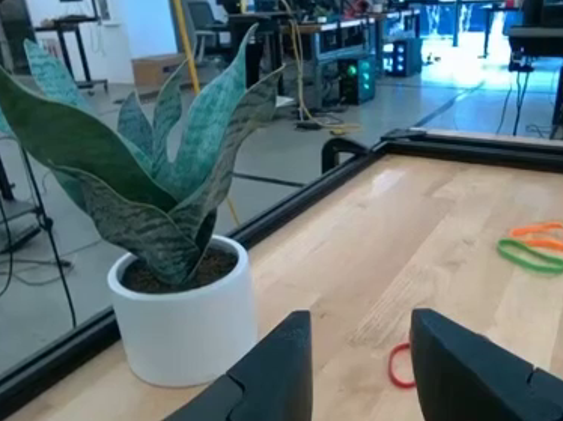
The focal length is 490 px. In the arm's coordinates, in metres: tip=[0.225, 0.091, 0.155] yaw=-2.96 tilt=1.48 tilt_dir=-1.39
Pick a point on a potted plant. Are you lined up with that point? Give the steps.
Potted plant: at (149, 196)
Spot straight below the gripper: below the image
Gap right in the image: about -0.106 m
Gap up in the image: about 0.176 m
Image right, in the arm's axes = (cos(yaw), sin(yaw)) = (cos(-2.96), sin(-2.96)) = (-0.984, -0.181)
Image up, in the arm's axes = (-sin(yaw), cos(yaw)) = (0.181, -0.984)
Move = gap right * image right + gap up * image up = -0.106 * (-0.984, -0.181) + 0.176 * (0.181, -0.984) = (0.136, -0.154) m
Goal = tip + move = (0.225, 0.091) + (0.136, -0.154) = (0.361, -0.063) m
Length of the move = sqrt(0.136^2 + (-0.154)^2) = 0.205 m
Lined up (within 0.02 m)? 0.205 >= 0.02, so no
